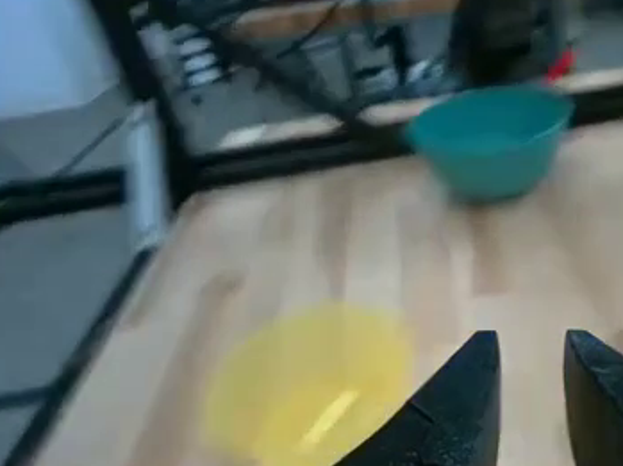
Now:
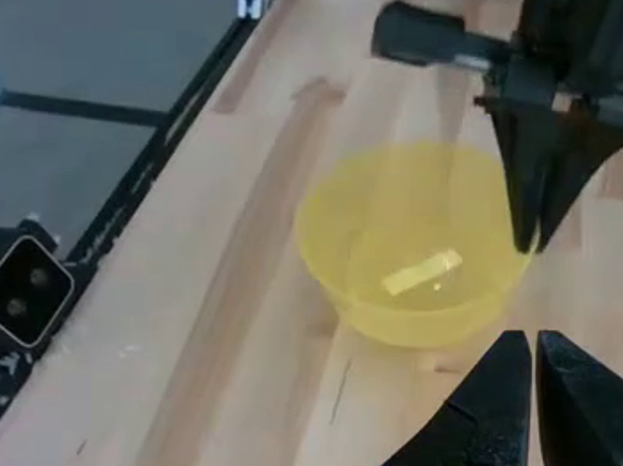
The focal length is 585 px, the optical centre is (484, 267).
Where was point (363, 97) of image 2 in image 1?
[258, 279]
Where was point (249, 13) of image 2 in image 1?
[147, 245]
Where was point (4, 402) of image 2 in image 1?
out of view
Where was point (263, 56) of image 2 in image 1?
[168, 272]
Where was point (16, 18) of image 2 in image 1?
out of view
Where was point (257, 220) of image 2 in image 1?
[172, 404]
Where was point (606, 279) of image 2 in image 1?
hidden
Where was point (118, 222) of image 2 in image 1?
[39, 444]
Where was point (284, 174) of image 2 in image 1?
[193, 360]
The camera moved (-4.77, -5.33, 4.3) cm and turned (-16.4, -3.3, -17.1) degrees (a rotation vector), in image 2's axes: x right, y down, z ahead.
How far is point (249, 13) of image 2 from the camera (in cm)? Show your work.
Match in image 1: (147, 245)
Lens distortion: small
Without the rotation = (147, 245) rotated by (16.4, 3.3, 17.1) degrees = (214, -24)
Parallax in y = -24 - 13 = -37 px
Pixels from centre = -24 - 267 = -291 px
Depth = (focal length * move down - pixels from centre * move ahead) / parallax = (585 * (-5.33) - (-291) * 4.3) / (-37) = (-3118.05 - (-1251.3)) / (-37) = -1866.75 / (-37) = 50.5 cm
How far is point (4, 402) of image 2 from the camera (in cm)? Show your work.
Match in image 1: out of view, so can't triangulate
Estimated depth ≈ 27.2 cm
